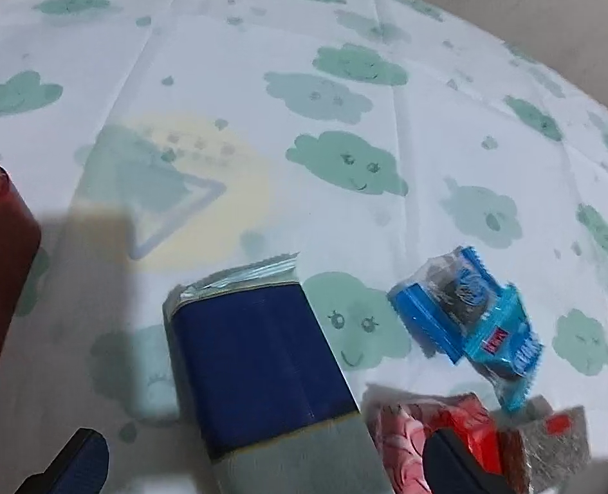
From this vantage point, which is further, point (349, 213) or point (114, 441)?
point (349, 213)

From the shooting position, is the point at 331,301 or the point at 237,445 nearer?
the point at 237,445

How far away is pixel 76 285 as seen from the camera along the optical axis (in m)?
0.15

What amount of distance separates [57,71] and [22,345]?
177mm

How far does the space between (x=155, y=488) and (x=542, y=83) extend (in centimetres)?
49.5

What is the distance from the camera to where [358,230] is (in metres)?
0.20

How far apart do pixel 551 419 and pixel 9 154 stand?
12.19 inches

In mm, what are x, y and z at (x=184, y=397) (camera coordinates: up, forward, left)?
(-58, 141, 46)

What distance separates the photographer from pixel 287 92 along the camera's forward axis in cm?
23.0

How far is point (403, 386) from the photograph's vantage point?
166mm

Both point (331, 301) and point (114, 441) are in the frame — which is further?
point (331, 301)

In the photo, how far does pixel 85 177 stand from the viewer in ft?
0.57

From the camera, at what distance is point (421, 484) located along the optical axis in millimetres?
124

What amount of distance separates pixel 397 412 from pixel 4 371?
0.534 ft

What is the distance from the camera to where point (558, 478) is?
13.9 cm

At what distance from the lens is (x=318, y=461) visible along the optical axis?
11.2 centimetres

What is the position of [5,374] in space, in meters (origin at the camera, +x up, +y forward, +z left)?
(-0.047, 0.124, 0.123)

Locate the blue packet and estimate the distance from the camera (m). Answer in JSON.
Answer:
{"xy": [269, 372], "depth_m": 0.130}
